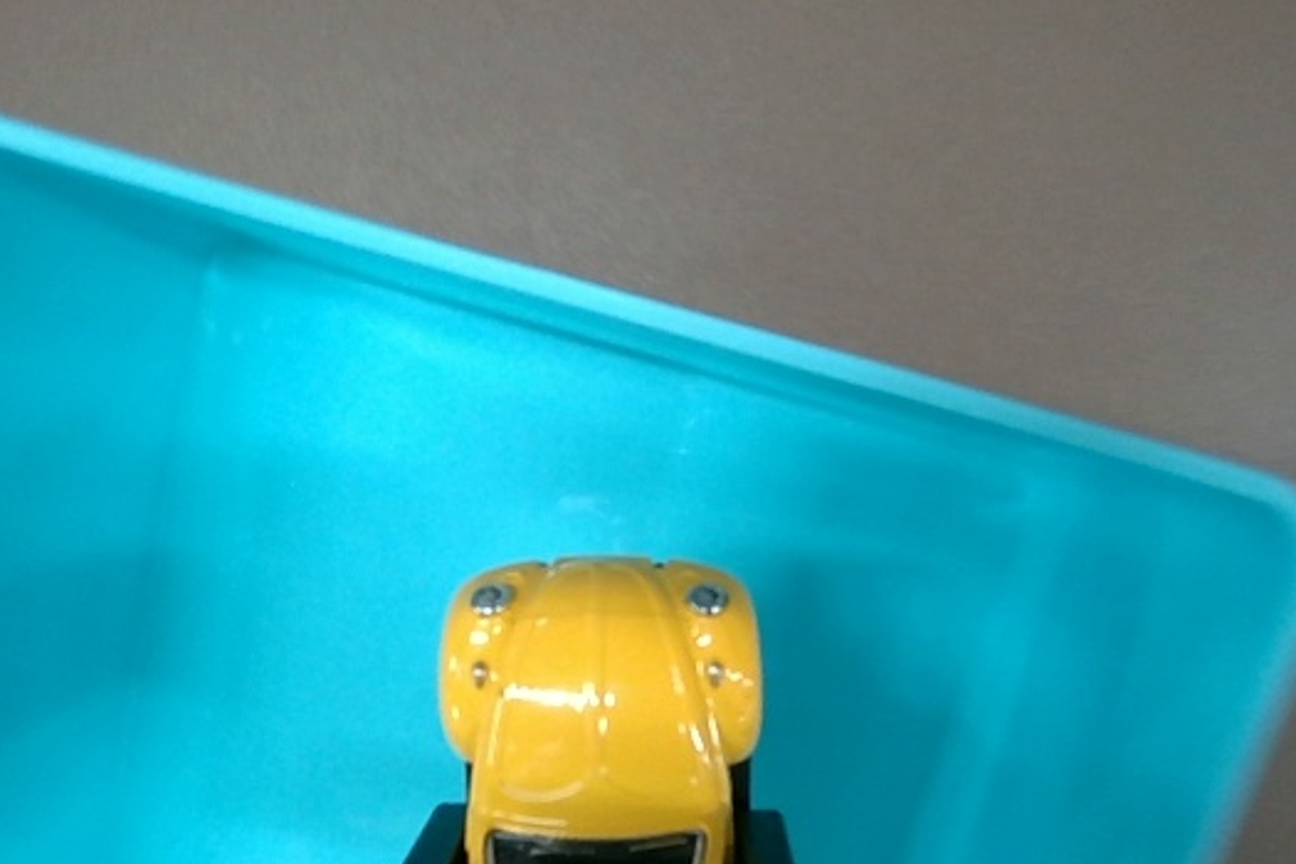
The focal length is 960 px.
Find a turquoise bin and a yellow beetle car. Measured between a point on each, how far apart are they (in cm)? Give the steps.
Turquoise bin: pixel (206, 435), depth ≈ 24.7 cm
Yellow beetle car: pixel (601, 697), depth ≈ 13.6 cm
Offset across the image ≈ 12.0 cm
Depth offset = 24.7 - 13.6 = 11.1 cm
Total distance = √(offset across the image² + depth offset²) = √(12.0² + 11.1²) = 16.3 cm
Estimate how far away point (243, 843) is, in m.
0.271
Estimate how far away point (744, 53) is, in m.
0.227
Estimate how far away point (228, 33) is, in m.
0.233
